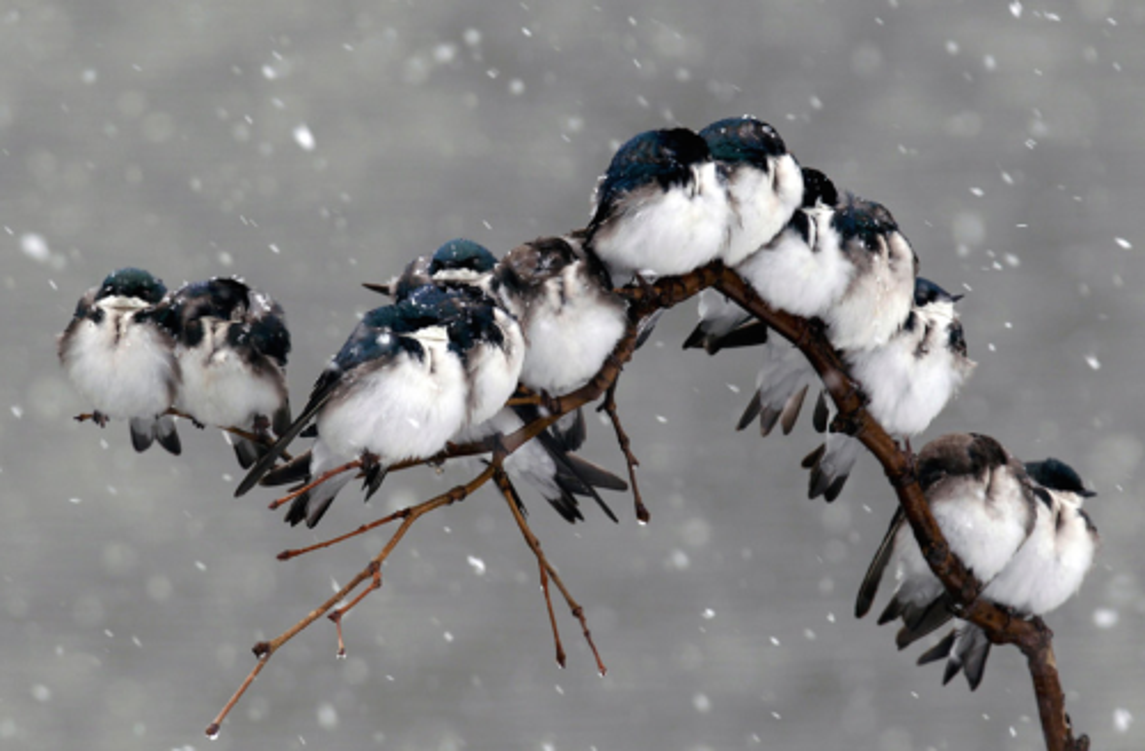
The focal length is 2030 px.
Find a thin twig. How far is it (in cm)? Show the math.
Location: (353, 582)
Endpoints: (207, 729), (500, 454)
Apparent size = √((500 - 207)² + (729 - 454)²) = 402 px
Physical size ≈ 20.5 cm
Distance from the camera = focal length · physical size / apparent size = 2030 · 20.5 / 402 = 103.5 cm
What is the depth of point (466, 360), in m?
1.121
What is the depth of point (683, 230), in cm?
120.9
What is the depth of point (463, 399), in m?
1.129
